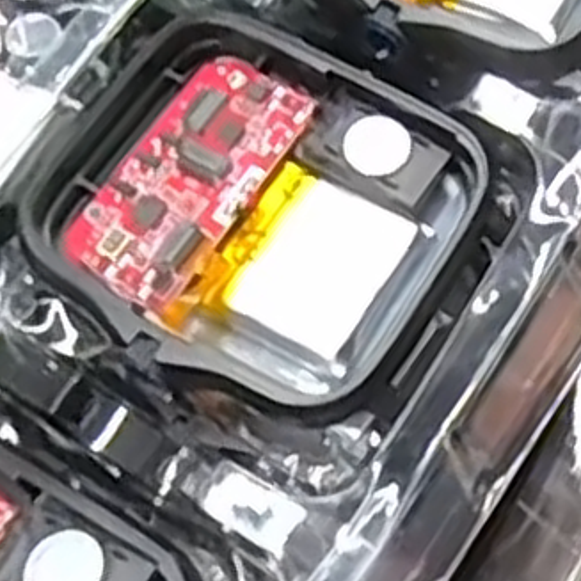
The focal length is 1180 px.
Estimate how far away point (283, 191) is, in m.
0.123
